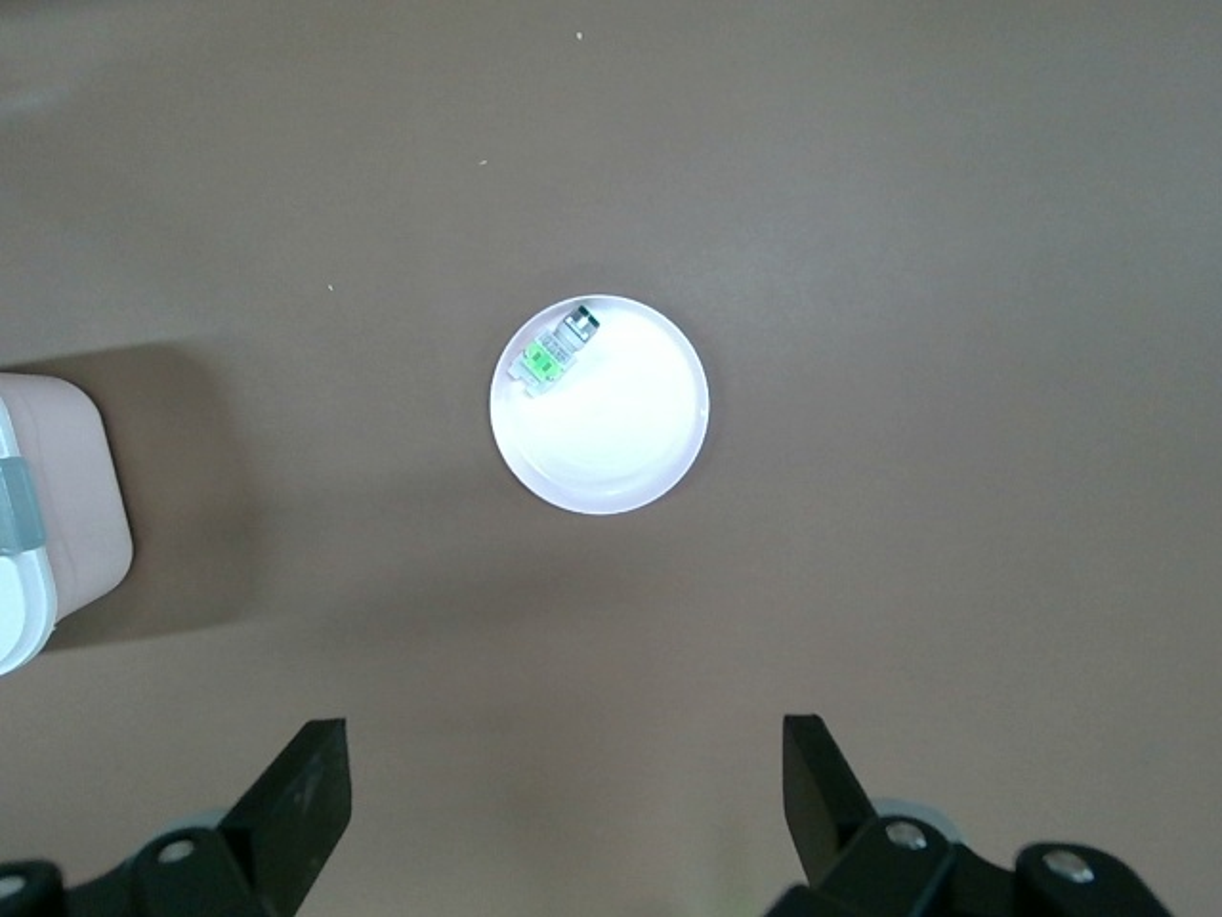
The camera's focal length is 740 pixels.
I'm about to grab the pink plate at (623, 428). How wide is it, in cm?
18.6
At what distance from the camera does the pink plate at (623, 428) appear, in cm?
64.1
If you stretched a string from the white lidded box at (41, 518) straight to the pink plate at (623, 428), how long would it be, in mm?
435
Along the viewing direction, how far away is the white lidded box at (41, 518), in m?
0.515
